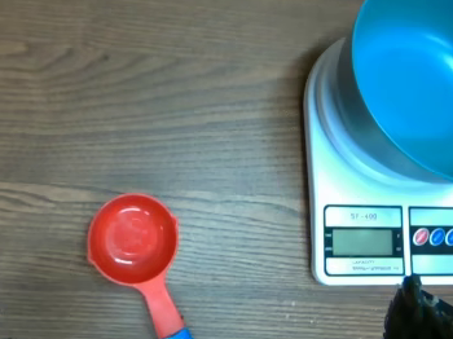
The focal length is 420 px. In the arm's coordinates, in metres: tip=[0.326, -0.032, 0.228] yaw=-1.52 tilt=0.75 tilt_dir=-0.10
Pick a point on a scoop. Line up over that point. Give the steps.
Scoop: pixel (132, 233)
Going straight down, the gripper lands at: (151, 286)
Error right in the picture ≈ -0.014 m
Error up in the picture ≈ 0.038 m
Picture right, in the arm's axes = (cos(yaw), sin(yaw)) = (cos(-1.52), sin(-1.52)) = (0.051, -0.999)
Picture up, in the arm's axes = (-sin(yaw), cos(yaw)) = (0.999, 0.051)
Move = error right · picture right + error up · picture up = -0.014 · (0.051, -0.999) + 0.038 · (0.999, 0.051) = (0.037, 0.016) m
Goal = tip + move = (0.326, -0.032) + (0.037, 0.016) = (0.363, -0.016) m
Distance to move = √(0.037² + 0.016²) = 0.040 m
Lined up already (within 0.02 m)? 0.040 ≥ 0.02, so no
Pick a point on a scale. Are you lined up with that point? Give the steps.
Scale: pixel (399, 227)
Going straight down, the gripper lands at: (151, 286)
Error right in the picture ≈ 0.198 m
Error up in the picture ≈ 0.047 m
Picture right, in the arm's axes = (cos(yaw), sin(yaw)) = (cos(-1.52), sin(-1.52)) = (0.051, -0.999)
Picture up, in the arm's axes = (-sin(yaw), cos(yaw)) = (0.999, 0.051)
Move = error right · picture right + error up · picture up = 0.198 · (0.051, -0.999) + 0.047 · (0.999, 0.051) = (0.057, -0.195) m
Goal = tip + move = (0.326, -0.032) + (0.057, -0.195) = (0.383, -0.227) m
Distance to move = √(0.057² + (-0.195)²) = 0.203 m
Lined up (within 0.02 m)? 0.203 ≥ 0.02, so no
